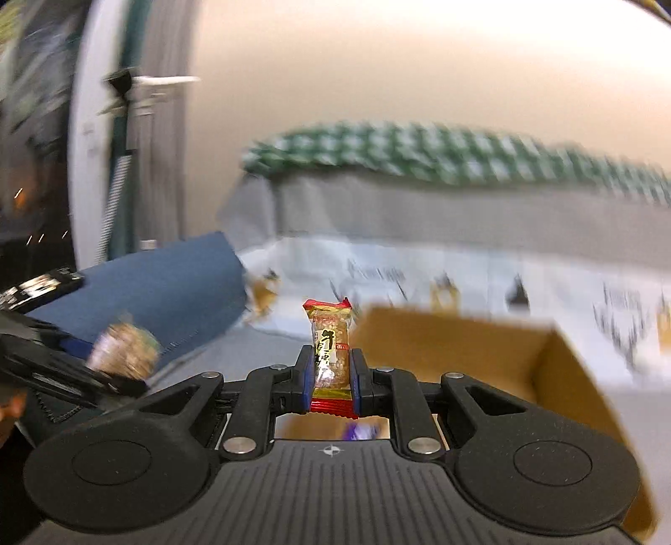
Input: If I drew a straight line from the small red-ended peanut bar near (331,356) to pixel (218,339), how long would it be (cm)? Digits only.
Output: 49.4
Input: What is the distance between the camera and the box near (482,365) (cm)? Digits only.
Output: 41.1
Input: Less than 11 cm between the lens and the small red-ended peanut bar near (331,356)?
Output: No
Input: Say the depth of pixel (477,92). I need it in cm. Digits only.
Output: 68.1
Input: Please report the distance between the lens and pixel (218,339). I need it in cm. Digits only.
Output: 57.8
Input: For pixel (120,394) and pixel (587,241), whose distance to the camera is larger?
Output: pixel (587,241)
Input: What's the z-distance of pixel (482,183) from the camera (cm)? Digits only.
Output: 61.2
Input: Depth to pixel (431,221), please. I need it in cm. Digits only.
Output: 65.4
